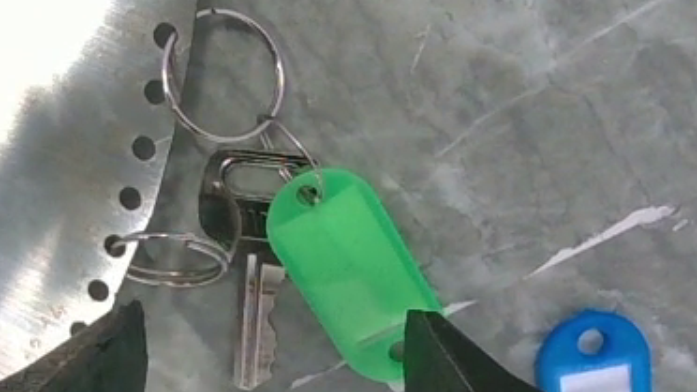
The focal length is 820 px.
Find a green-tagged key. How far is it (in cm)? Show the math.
Position in the image: (340, 246)
Opposite edges: (308, 302), (403, 245)
Size in pixels = sqrt((403 - 308)**2 + (302 - 245)**2) = 111 px
Physical size ~ 2.1 cm
Depth = focal length * physical size / size in pixels = 820 * 2.1 / 111 = 15.5 cm
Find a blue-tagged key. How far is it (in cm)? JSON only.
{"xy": [593, 361], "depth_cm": 16.0}
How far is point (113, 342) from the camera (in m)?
0.123
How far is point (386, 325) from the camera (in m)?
0.152
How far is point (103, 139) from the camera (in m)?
0.153
